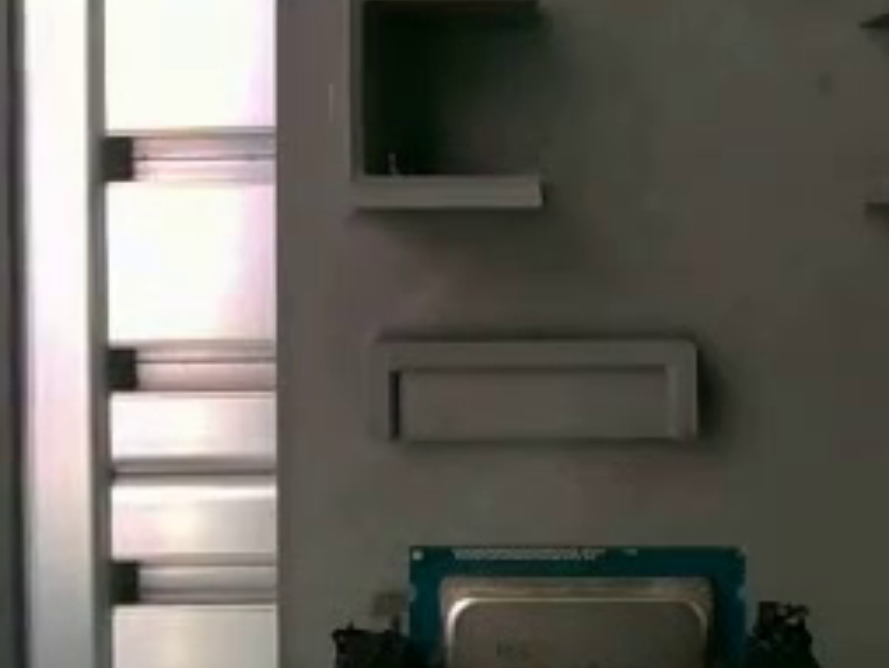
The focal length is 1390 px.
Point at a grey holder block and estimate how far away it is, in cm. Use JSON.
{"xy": [439, 389], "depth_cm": 24.5}
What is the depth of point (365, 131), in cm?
22.0
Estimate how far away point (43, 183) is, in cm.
26.2
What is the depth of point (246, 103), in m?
0.263
